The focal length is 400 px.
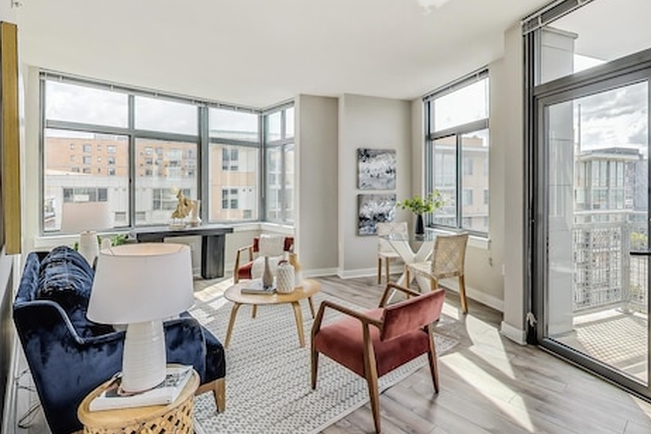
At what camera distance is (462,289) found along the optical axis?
4156 mm

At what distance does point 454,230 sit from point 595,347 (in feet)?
8.85

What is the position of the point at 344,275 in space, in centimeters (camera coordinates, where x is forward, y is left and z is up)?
(592, -32, -88)

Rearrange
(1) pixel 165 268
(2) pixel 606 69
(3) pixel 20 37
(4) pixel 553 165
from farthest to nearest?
1. (3) pixel 20 37
2. (4) pixel 553 165
3. (2) pixel 606 69
4. (1) pixel 165 268

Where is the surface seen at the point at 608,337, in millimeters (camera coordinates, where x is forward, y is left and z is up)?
(2647, -2043, -869)

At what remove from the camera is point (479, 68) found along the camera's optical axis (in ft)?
14.9

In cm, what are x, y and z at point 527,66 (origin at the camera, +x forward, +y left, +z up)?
(321, -174, 128)

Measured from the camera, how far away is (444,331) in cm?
364

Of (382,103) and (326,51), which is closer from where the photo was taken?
(326,51)

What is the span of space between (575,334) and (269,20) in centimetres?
360

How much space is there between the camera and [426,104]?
19.3 ft

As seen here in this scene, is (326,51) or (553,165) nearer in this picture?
(553,165)

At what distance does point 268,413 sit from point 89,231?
2841mm

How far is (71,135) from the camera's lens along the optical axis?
18.2ft

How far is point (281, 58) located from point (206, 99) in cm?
243

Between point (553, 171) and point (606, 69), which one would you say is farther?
point (553, 171)

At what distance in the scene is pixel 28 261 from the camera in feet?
10.2

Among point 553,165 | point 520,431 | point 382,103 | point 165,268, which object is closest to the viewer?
point 165,268

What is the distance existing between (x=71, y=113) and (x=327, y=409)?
5199 millimetres

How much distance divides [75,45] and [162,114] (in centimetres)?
202

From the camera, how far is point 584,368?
2729mm

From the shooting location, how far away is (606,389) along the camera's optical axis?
2.46m

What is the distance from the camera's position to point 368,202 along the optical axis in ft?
19.6
